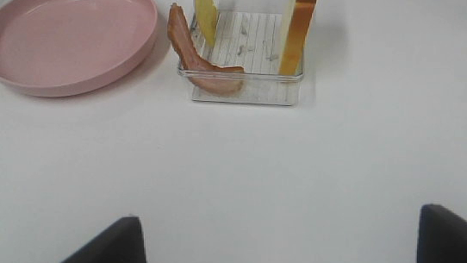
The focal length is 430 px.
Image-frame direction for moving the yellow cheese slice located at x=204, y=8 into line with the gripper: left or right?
Right
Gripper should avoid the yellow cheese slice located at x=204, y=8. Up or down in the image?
Down
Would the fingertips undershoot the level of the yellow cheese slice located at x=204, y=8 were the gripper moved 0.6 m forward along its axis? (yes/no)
No
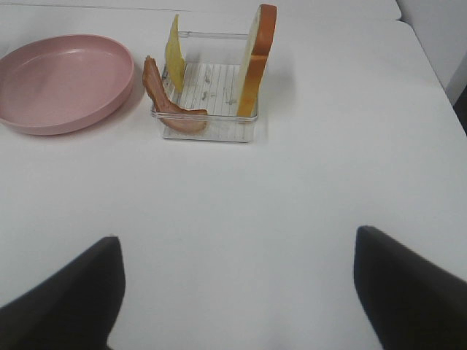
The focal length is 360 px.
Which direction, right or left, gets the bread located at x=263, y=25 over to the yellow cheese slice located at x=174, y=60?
Left
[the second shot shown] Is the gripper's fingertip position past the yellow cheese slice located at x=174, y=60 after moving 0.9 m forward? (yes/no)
Yes
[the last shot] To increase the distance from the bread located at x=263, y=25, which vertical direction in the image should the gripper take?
Down
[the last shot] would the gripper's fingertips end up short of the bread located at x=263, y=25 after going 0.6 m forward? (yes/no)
No
